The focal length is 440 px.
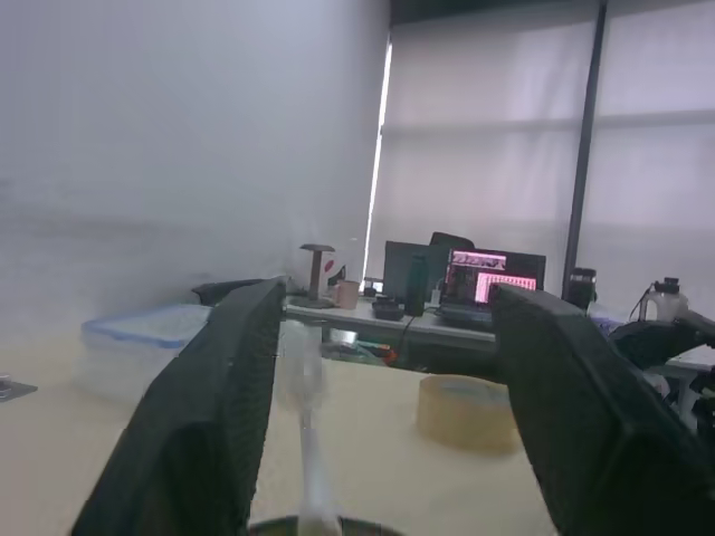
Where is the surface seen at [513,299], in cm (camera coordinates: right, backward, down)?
(3.2, -9.0, 0.6)

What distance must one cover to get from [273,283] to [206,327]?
0.023 meters

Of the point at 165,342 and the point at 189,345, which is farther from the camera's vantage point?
the point at 165,342

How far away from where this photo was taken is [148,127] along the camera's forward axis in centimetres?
89.7

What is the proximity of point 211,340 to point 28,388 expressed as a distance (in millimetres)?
562

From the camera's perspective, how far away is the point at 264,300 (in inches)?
3.42

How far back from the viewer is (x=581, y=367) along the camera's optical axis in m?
0.066

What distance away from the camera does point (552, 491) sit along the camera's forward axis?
0.075m

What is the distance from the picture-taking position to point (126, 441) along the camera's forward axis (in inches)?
2.45

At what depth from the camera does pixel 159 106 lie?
3.011 ft

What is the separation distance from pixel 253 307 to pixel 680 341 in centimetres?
26.3

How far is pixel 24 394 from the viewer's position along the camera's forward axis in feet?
1.568

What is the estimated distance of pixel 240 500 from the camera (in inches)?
2.79

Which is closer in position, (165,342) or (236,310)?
(236,310)

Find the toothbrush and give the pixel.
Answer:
(307, 446)

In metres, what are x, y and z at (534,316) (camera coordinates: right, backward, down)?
(0.032, -0.080, 0.008)

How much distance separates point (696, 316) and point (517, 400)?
0.766ft
